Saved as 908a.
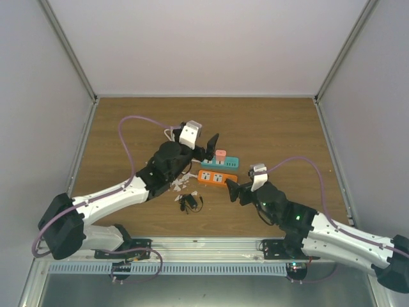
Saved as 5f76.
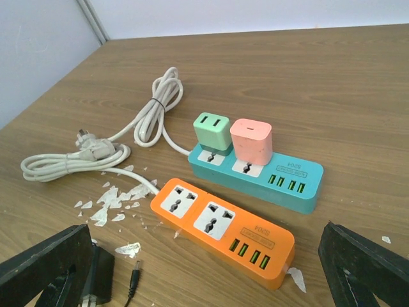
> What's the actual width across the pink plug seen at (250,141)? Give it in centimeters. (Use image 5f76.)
4.2 cm.
